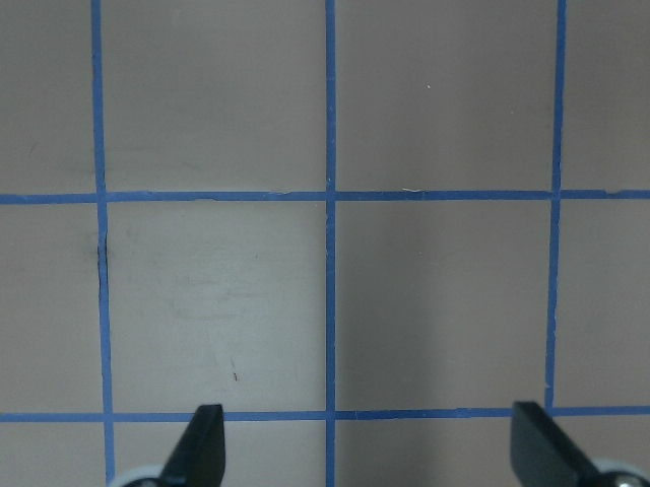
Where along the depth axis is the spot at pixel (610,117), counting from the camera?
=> About 50.0 centimeters.
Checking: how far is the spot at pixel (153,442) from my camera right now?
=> About 51.2 centimeters.
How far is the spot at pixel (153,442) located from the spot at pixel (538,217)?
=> About 48.4 centimeters.
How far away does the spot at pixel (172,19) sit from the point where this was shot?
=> About 48.3 centimeters.
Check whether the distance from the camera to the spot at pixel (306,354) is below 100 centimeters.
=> Yes.
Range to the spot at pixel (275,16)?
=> About 48.6 centimeters.
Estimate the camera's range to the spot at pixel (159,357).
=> About 50.6 centimeters.
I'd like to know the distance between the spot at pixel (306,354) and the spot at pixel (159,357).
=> About 15.7 centimeters.
